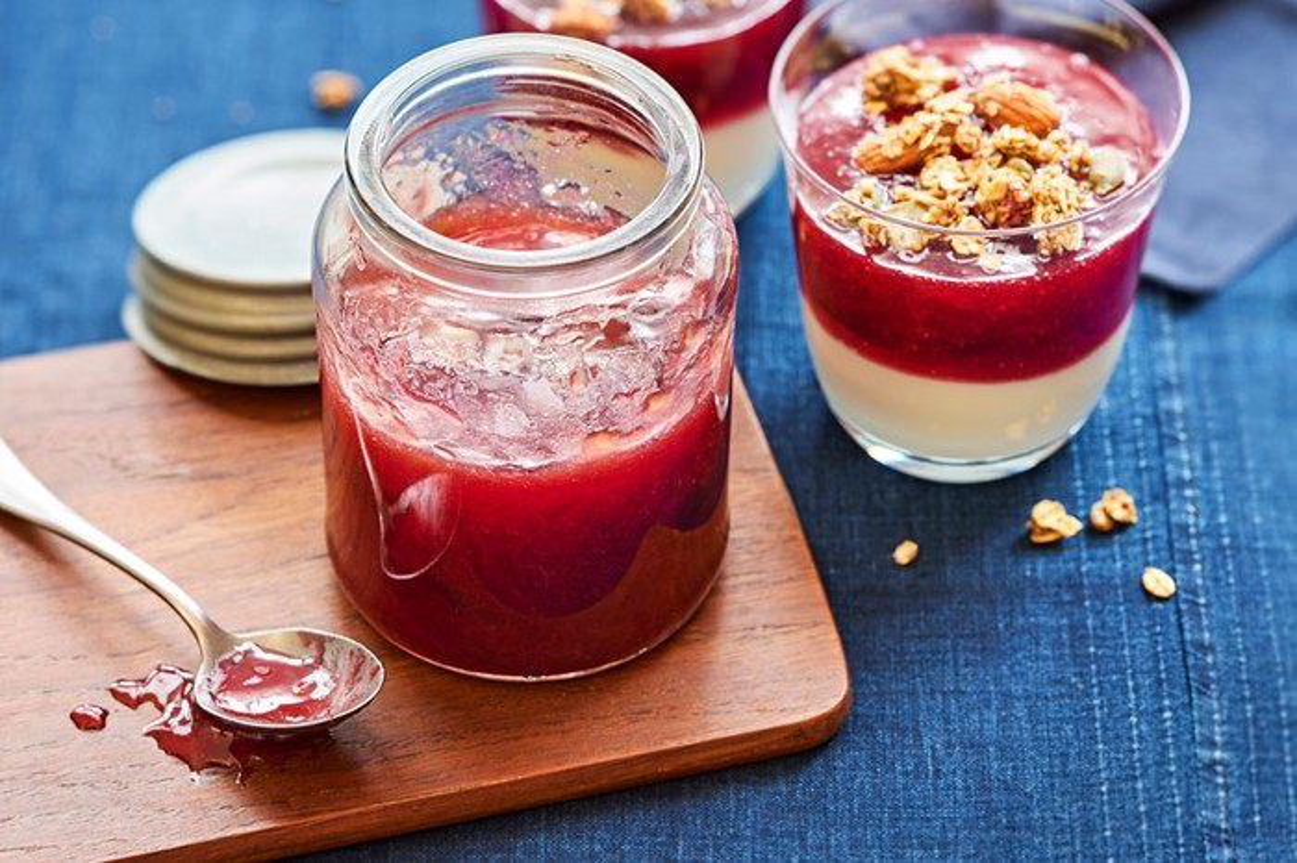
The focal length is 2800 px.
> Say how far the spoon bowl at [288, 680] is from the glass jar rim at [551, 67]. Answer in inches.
5.9 inches
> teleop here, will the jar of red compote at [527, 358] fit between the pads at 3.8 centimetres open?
no
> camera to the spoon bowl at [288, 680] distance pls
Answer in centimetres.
62.6 centimetres
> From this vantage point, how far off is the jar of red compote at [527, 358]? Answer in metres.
0.586 metres
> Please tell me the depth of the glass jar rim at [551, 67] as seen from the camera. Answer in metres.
0.620 metres
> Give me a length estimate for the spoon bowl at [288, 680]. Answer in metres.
0.042 metres
